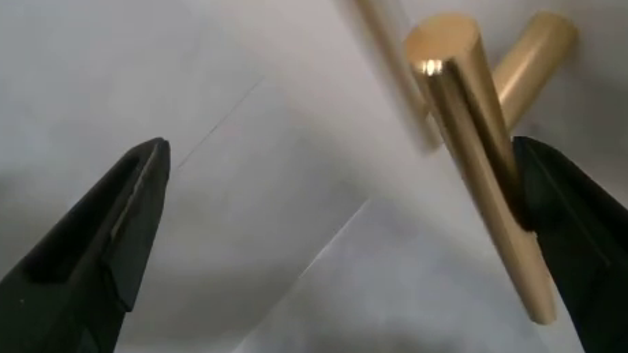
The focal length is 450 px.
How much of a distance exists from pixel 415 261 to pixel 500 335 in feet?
0.585

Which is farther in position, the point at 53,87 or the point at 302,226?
the point at 302,226

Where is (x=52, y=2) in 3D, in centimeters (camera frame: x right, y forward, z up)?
(-25.1, 41.9, 16.8)

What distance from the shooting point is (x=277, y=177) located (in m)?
0.714

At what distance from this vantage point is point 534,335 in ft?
2.165

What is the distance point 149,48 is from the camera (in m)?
0.491

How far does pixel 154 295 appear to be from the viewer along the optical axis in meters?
0.710

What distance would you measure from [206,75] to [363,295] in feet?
1.588

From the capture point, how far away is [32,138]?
48.4 cm

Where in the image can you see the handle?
(486, 177)

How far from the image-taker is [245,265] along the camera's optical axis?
0.781 m

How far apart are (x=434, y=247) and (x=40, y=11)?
26.36 inches

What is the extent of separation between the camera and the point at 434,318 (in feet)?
2.417

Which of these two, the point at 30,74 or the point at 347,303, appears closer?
the point at 30,74

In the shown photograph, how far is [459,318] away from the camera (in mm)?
719

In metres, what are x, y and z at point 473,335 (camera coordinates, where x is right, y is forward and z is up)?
(0.244, 0.698, -0.245)

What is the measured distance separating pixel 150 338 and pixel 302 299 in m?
0.280
